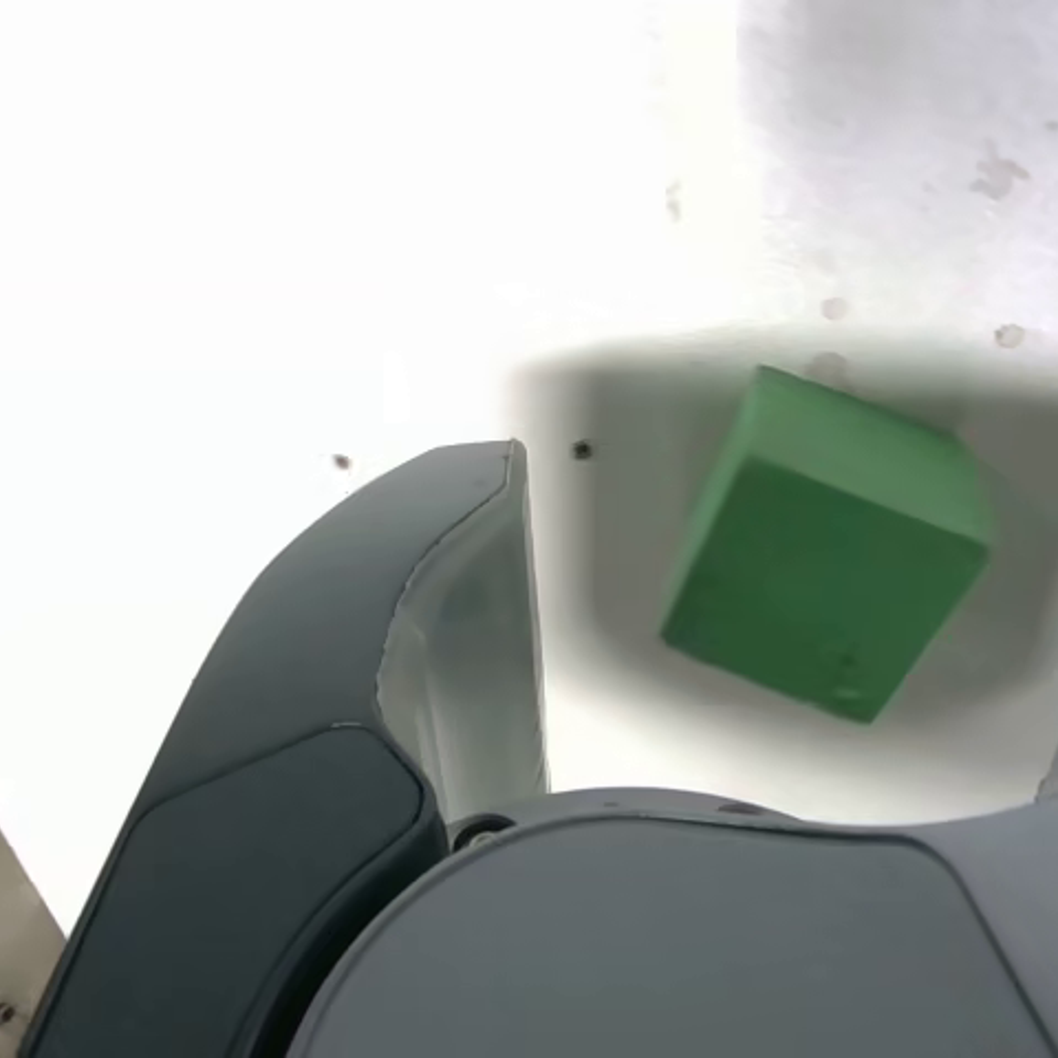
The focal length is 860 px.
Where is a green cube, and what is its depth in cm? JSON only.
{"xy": [840, 530], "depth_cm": 12.9}
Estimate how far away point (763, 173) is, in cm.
14.4
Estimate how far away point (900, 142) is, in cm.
13.6
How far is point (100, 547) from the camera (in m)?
0.239
